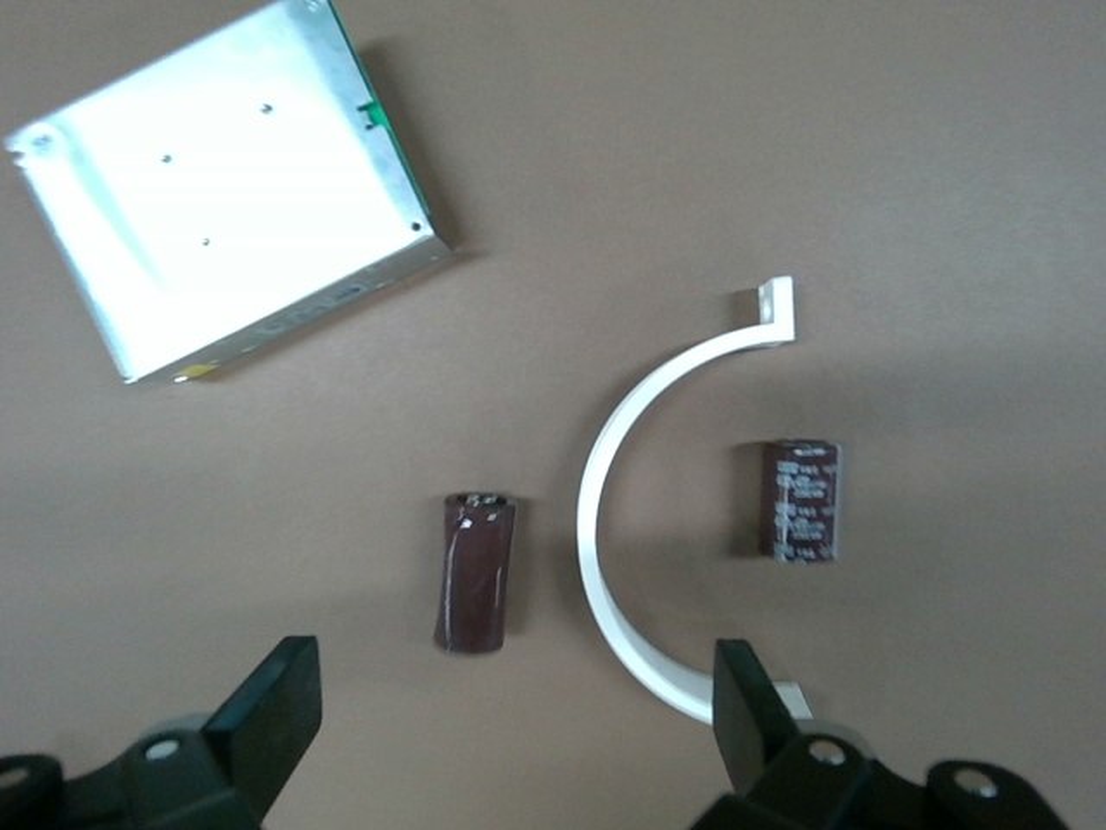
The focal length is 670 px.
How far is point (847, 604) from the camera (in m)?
0.290
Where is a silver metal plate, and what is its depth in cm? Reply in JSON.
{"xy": [223, 189], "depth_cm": 24.5}
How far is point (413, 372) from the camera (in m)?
0.287
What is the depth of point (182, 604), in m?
0.297
